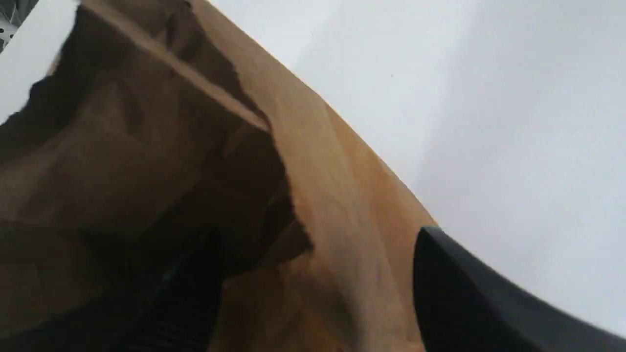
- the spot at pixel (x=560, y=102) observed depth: 11.8 in
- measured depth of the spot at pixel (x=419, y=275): 4.5 in
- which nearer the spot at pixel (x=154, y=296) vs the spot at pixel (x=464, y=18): the spot at pixel (x=154, y=296)
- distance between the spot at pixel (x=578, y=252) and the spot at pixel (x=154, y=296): 10.4 in
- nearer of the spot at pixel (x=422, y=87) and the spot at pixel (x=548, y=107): the spot at pixel (x=548, y=107)
